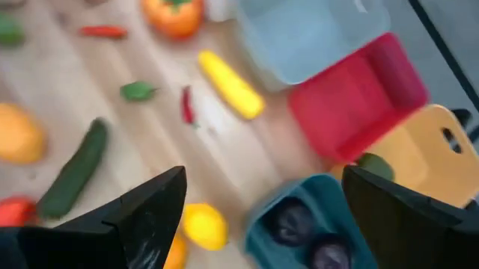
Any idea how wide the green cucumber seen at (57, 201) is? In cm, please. approximately 3.2 cm
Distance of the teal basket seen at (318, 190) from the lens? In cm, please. approximately 35.3 cm
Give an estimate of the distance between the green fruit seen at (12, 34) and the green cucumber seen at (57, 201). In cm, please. approximately 21.3 cm
